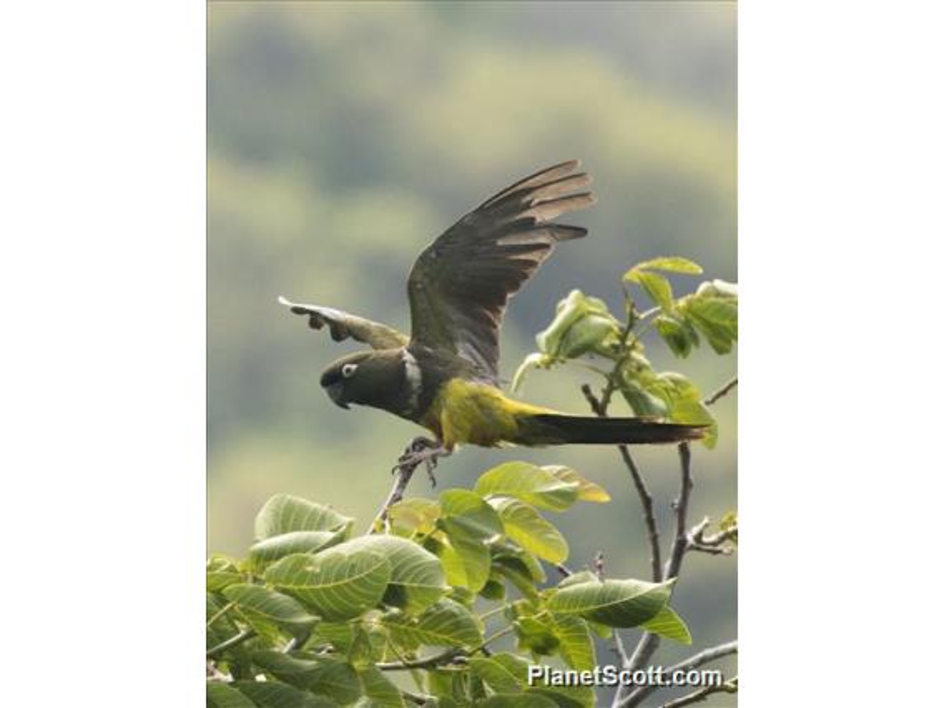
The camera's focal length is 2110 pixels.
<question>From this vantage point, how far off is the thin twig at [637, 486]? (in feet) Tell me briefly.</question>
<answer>Measured from the camera, the thin twig at [637, 486] is 7.6 ft away.</answer>
